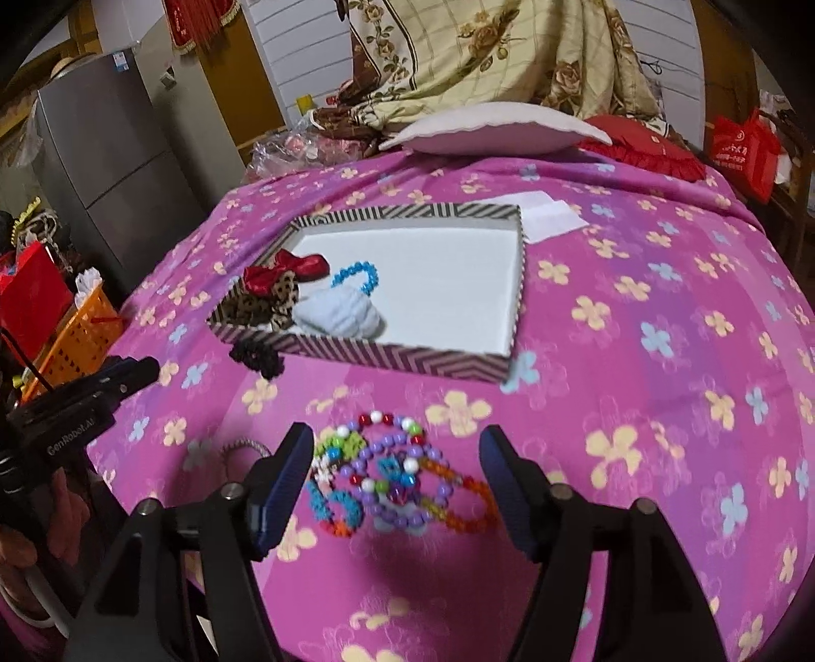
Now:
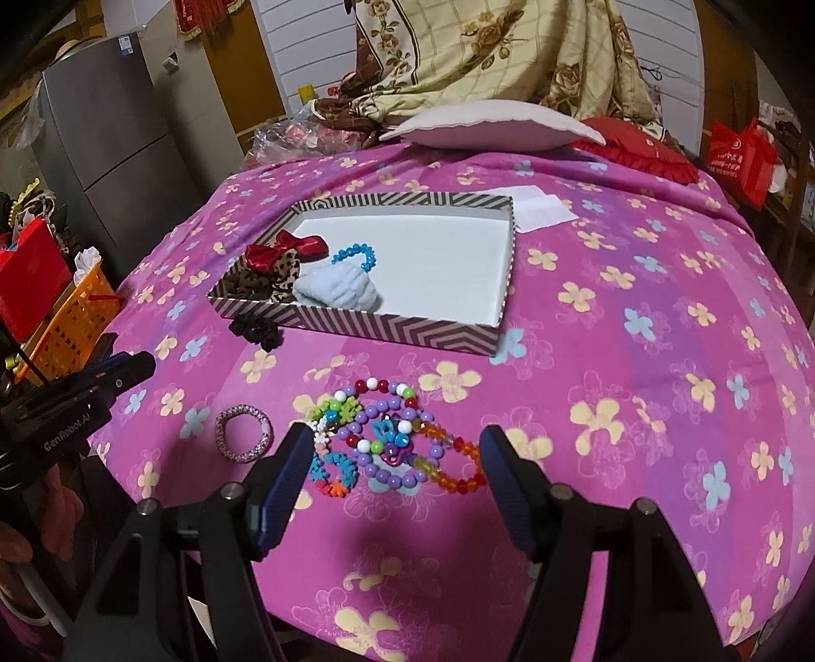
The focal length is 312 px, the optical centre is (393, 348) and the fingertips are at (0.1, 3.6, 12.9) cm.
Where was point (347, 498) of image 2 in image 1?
[352, 538]
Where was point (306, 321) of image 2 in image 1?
[307, 348]
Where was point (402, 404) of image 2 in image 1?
[408, 439]
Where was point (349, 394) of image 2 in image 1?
[353, 429]
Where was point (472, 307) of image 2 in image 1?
[481, 333]
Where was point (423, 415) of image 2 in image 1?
[430, 452]
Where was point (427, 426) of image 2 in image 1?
[434, 464]
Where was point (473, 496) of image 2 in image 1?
[483, 536]
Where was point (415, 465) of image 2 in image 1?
[422, 505]
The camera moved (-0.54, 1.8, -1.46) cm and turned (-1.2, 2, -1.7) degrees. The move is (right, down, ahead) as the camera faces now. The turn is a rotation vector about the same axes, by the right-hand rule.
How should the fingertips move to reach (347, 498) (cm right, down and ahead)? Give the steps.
Match in image 1: (352, 538)
Lens distortion: too large to triangulate
Depth ≈ 19.3 cm
Right of the camera ≈ -3.1 cm
Down from the camera ≈ 10.2 cm
From the fingertips = (right, down, depth) - fingertips = (-3.1, 10.2, 19.3) - (0.1, 3.6, 12.9) = (-3.2, 6.6, 6.4) cm
Is that point where the fingertips would close? no
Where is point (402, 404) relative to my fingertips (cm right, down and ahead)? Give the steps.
Match in image 1: (408, 439)
Lens distortion: too large to triangulate
Depth ≈ 22.4 cm
Right of the camera = (x - centre x) · depth / focal length = (402 - 393) · 22.4 / 312 = 0.6 cm
Down from the camera = (y - centre y) · depth / focal length = (404 - 348) · 22.4 / 312 = 4.0 cm
From the fingertips = (right, down, depth) - fingertips = (0.6, 4.0, 22.4) - (0.1, 3.6, 12.9) = (0.5, 0.4, 9.5) cm
Is that point where the fingertips would close? no
